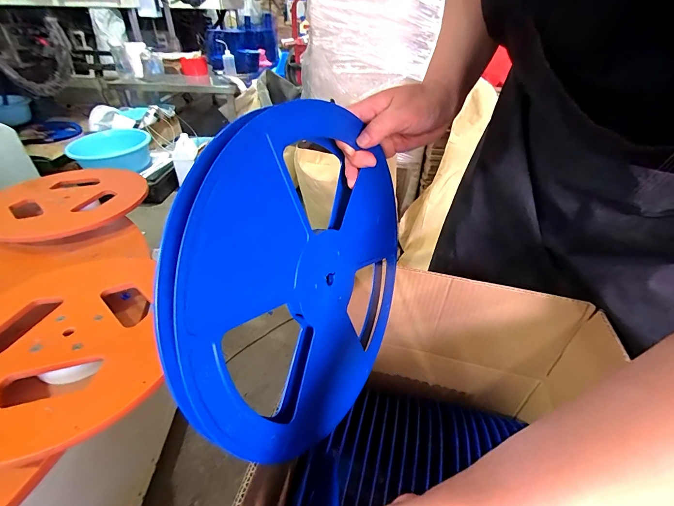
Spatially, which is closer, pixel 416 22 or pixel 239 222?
pixel 239 222

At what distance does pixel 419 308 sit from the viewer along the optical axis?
0.531m

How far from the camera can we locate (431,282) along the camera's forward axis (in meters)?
0.495

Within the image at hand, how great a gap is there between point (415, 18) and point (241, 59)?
1254mm

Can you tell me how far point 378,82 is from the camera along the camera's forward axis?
46.28 inches

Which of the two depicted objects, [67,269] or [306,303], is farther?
[67,269]

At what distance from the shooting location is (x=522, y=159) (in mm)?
437

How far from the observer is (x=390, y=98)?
12.87 inches

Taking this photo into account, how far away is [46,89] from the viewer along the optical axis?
1628mm

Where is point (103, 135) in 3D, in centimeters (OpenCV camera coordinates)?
(-112.6, -56.6, 157.5)

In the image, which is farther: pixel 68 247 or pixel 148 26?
pixel 148 26

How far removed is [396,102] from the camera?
0.324 meters

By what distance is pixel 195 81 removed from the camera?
6.726ft

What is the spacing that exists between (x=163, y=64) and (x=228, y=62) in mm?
369

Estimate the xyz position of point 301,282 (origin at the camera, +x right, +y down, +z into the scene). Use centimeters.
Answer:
(-3.2, 2.7, 29.6)

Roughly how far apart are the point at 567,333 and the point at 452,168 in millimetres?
729

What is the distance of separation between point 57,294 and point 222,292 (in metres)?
0.350

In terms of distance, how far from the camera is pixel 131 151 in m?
1.519

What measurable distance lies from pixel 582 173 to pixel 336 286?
32.1 centimetres

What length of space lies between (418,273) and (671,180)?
28.6 centimetres

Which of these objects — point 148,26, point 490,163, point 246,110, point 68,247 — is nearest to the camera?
point 490,163

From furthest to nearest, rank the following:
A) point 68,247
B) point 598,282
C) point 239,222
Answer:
point 68,247 → point 598,282 → point 239,222

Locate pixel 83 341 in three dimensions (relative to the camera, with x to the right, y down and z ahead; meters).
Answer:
(-0.287, 0.100, 0.369)
